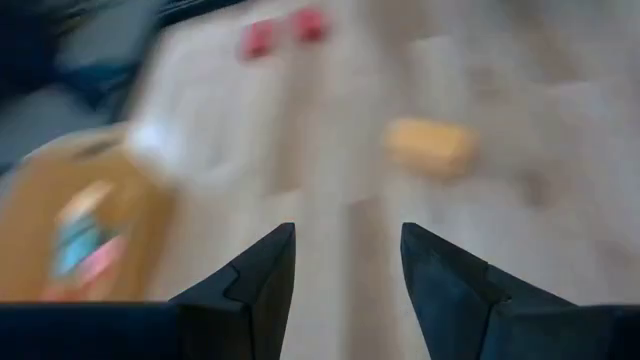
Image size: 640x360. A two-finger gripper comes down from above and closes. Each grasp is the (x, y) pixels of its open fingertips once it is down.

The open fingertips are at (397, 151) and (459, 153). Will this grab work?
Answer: No

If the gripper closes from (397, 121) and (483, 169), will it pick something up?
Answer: Yes

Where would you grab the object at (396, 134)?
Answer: [[421, 188], [424, 119]]

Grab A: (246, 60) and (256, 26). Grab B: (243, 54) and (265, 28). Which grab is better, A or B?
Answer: A

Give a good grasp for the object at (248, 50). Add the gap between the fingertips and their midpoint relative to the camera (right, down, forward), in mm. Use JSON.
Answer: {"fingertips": [[237, 46], [272, 36]], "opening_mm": 53, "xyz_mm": [-94, -196, 447]}

